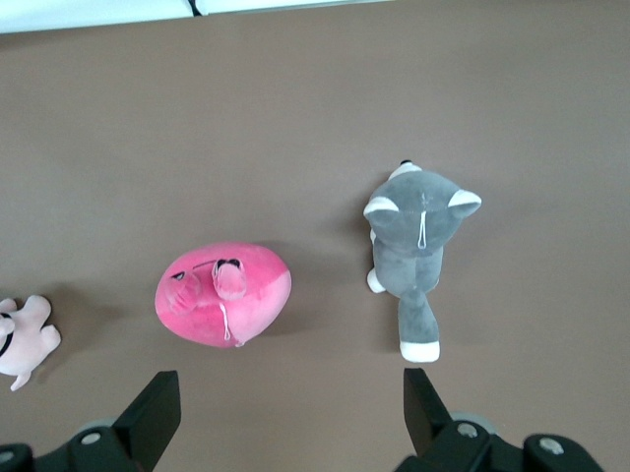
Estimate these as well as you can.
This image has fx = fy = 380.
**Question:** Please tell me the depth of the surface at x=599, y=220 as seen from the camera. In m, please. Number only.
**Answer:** 0.601

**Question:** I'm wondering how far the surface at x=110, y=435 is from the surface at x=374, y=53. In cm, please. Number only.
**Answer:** 62.1

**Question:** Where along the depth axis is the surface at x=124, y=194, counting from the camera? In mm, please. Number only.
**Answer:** 619

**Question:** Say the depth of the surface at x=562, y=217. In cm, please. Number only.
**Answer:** 60.3

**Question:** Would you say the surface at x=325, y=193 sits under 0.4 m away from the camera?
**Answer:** No

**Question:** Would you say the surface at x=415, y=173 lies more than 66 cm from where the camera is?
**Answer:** No

